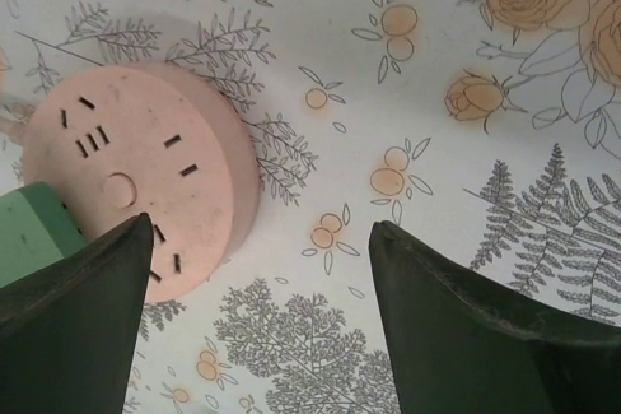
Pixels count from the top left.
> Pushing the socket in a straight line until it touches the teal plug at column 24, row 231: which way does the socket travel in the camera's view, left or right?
left
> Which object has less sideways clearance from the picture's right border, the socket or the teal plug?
the socket
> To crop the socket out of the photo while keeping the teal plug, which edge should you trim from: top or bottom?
top
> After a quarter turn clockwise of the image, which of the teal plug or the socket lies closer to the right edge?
the socket
